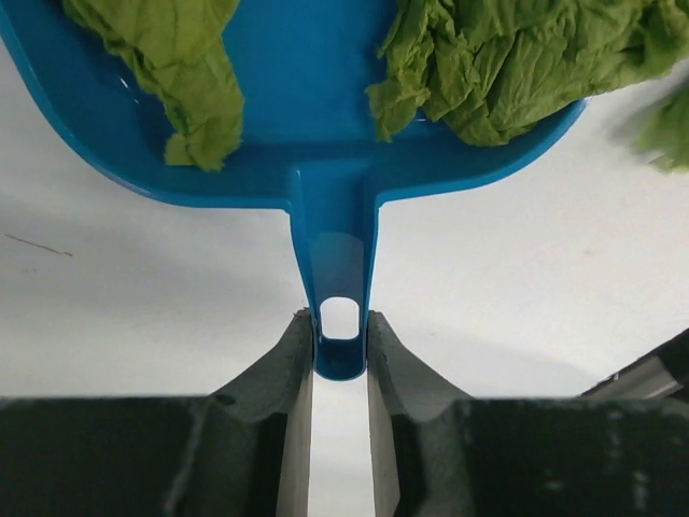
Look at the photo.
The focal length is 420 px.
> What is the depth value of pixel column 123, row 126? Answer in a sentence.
Relative to the camera, pixel column 123, row 126 sits at a depth of 3.8 inches.
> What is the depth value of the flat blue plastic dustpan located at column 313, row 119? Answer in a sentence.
Relative to the camera, the flat blue plastic dustpan located at column 313, row 119 sits at a depth of 4.2 inches.
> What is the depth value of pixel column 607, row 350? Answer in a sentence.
Relative to the camera, pixel column 607, row 350 sits at a depth of 9.5 inches.
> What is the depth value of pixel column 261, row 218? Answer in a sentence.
Relative to the camera, pixel column 261, row 218 sits at a depth of 6.8 inches.
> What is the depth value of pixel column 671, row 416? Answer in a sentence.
Relative to the camera, pixel column 671, row 416 sits at a depth of 1.3 inches.
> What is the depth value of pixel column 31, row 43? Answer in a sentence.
Relative to the camera, pixel column 31, row 43 sits at a depth of 3.1 inches.
